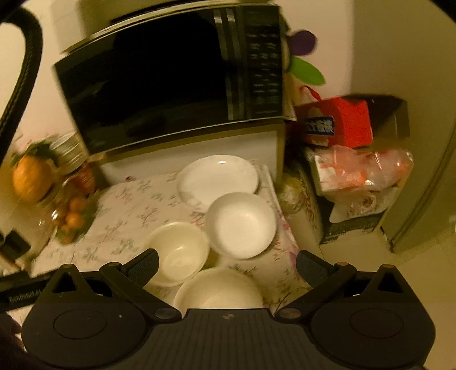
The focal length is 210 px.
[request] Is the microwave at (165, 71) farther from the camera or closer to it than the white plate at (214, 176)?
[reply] Closer.
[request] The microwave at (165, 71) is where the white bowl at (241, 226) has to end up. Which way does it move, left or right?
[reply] Left.
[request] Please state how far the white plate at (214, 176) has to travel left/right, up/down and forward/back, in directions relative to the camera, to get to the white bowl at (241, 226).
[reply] Right 5.4cm, down 9.7cm, back 11.8cm.
